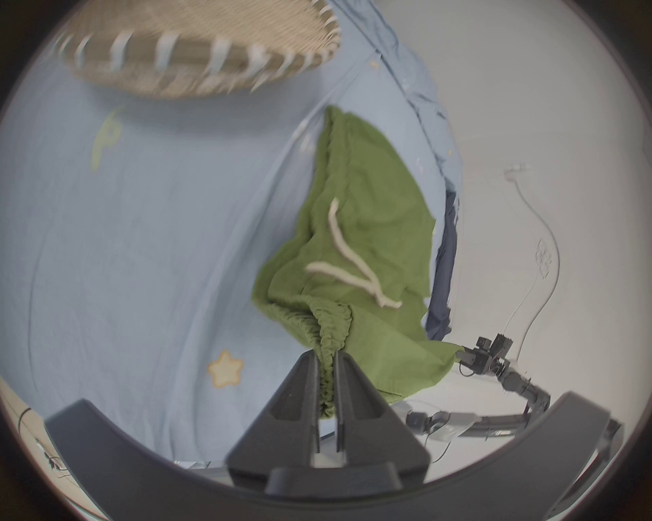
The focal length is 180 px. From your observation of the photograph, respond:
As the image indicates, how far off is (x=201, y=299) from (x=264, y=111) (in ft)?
0.593

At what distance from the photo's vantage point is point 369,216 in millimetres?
223

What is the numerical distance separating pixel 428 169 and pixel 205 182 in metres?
0.649

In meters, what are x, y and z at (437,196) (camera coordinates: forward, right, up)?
(0.583, 0.426, 0.245)

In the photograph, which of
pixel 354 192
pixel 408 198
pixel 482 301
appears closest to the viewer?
pixel 354 192

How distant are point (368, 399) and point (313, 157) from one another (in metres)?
0.214

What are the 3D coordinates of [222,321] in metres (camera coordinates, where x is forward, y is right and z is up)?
(0.130, -0.086, -0.050)

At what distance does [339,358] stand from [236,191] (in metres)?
0.142

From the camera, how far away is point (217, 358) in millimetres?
125

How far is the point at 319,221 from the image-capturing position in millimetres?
163

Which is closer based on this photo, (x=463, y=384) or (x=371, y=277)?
(x=371, y=277)

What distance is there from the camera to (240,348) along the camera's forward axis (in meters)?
0.140

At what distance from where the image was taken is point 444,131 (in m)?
0.549

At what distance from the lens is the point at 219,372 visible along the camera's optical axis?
126 mm

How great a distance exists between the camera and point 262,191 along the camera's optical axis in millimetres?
146

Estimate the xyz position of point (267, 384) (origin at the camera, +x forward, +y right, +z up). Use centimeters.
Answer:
(15.9, -6.2, -13.3)

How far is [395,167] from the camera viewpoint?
28.4cm

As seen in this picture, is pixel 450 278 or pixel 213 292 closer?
pixel 213 292

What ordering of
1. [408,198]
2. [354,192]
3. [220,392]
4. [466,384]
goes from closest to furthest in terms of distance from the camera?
[220,392] < [354,192] < [408,198] < [466,384]

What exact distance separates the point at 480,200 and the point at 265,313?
4.690 ft

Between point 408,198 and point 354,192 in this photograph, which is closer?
point 354,192

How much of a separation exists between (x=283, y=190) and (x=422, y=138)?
2.043ft

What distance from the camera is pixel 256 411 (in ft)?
0.487
